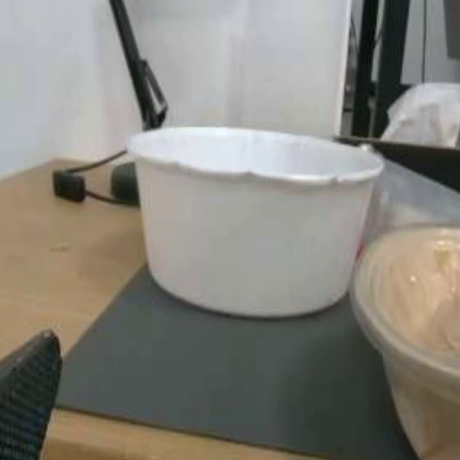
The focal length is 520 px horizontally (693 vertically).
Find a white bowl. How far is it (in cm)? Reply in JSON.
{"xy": [251, 213], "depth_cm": 38.4}
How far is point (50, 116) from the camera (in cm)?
92.4
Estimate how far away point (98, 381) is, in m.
0.333
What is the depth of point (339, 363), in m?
0.370
